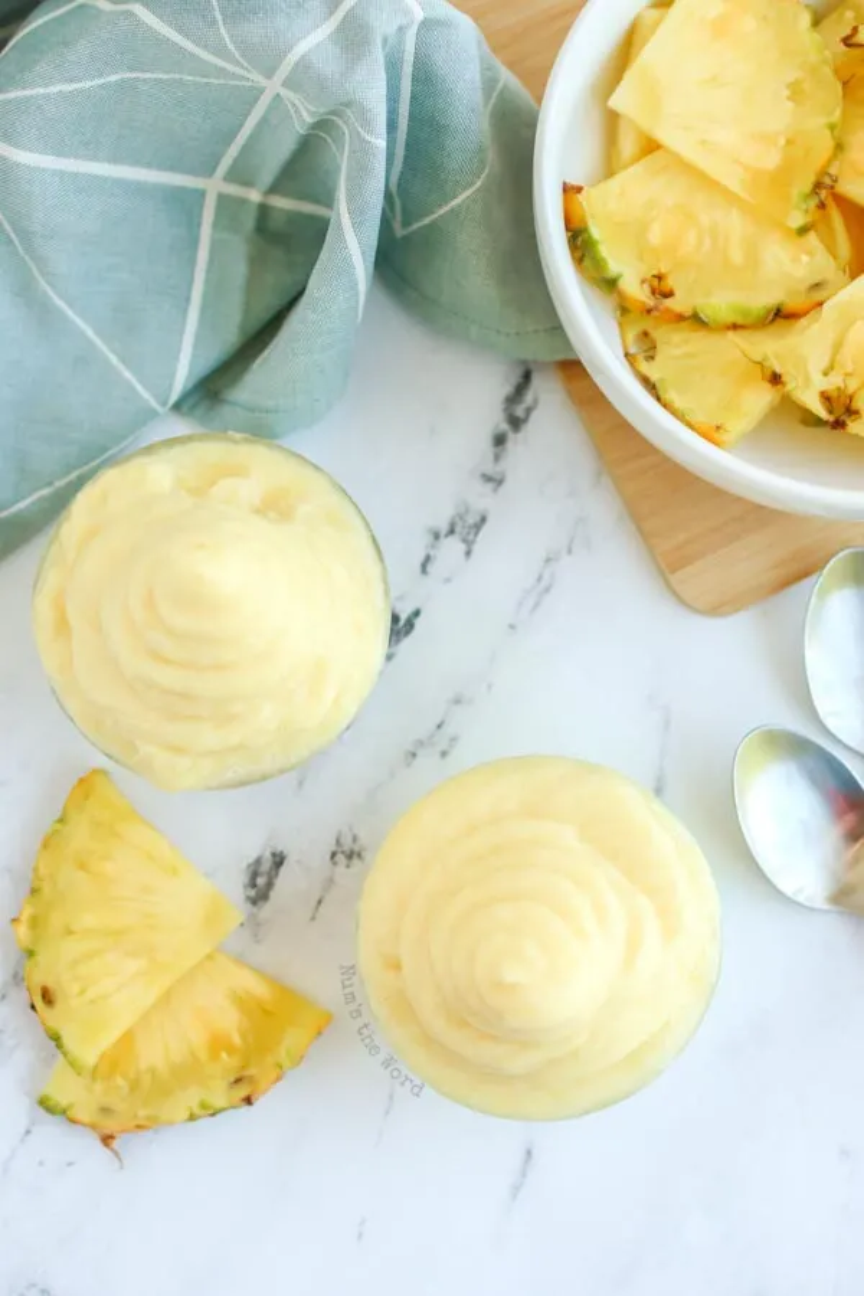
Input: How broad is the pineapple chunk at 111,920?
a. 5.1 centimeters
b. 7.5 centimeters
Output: a.
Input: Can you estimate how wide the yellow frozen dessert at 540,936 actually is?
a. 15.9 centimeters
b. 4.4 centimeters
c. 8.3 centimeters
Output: c.
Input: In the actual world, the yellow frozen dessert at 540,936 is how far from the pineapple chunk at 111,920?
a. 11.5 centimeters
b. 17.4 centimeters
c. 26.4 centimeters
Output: a.
